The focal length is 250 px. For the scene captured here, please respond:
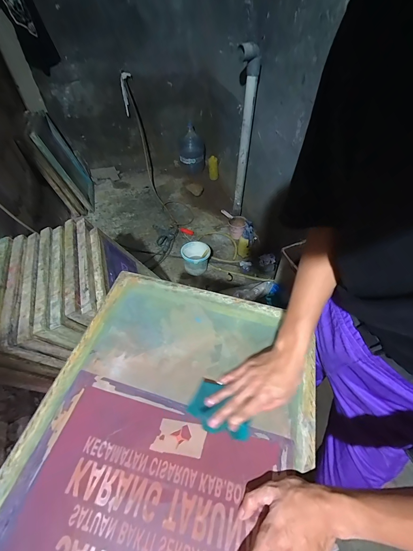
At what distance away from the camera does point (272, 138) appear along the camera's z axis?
1.424 m

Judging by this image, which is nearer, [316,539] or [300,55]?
[316,539]

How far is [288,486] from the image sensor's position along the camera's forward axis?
1.165 feet

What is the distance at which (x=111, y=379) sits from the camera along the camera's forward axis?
0.463m

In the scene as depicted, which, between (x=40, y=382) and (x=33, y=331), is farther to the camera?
(x=40, y=382)

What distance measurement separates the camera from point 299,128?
1.226m

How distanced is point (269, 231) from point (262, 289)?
0.602m

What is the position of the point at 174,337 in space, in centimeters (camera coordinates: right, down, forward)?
(-6.5, 12.5, 51.7)

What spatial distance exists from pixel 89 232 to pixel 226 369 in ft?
2.699

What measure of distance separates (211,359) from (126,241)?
161.0 centimetres

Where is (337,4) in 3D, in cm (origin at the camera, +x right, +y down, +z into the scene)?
(44.6, -92.4, 87.0)

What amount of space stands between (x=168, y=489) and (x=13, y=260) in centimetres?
89.0

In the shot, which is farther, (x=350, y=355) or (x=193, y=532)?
(x=350, y=355)

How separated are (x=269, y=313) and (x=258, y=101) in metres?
1.312

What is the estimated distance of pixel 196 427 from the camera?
1.383 feet

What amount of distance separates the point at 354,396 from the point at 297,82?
125.1cm

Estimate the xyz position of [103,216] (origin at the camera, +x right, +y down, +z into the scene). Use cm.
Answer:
(-88.3, -49.9, 217.6)

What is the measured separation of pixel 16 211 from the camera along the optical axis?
153.9 centimetres

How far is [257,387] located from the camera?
417mm

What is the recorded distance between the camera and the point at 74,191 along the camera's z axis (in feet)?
6.948

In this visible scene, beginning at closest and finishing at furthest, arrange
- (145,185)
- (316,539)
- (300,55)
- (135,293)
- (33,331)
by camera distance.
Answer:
1. (316,539)
2. (135,293)
3. (33,331)
4. (300,55)
5. (145,185)

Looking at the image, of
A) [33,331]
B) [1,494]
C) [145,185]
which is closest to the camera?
[1,494]

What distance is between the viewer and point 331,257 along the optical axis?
1.247 feet
